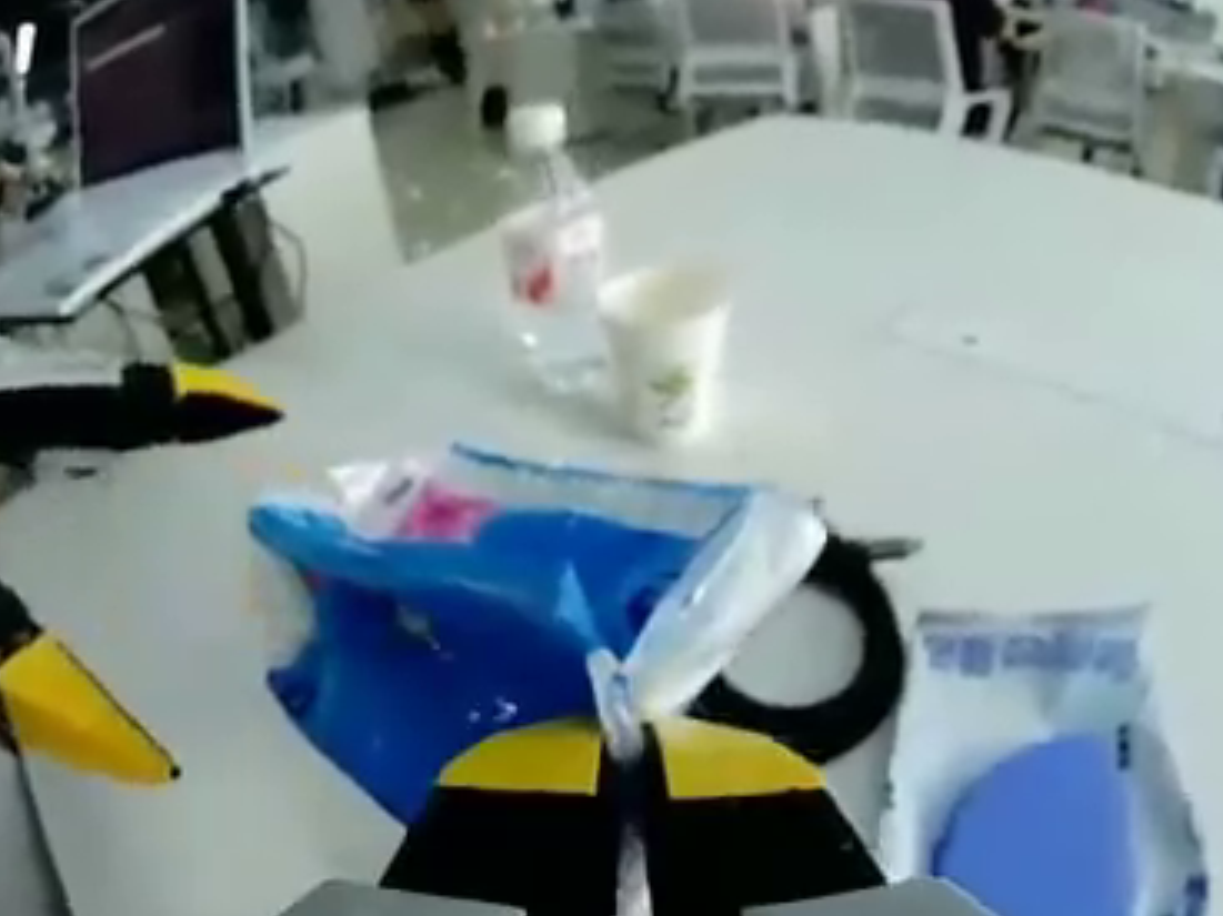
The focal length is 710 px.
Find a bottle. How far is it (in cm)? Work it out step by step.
Location: (558, 238)
Opposite edges: (504, 248), (604, 248)
Size in the image = 604 - 504 = 100 px
True size ~ 5.8 cm
Distance = focal length * true size / size in the image = 710 * 5.8 / 100 = 41.2 cm
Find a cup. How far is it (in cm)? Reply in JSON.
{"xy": [654, 371], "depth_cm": 36.2}
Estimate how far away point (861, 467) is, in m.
0.356
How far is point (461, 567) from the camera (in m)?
0.151
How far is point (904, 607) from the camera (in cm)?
27.7
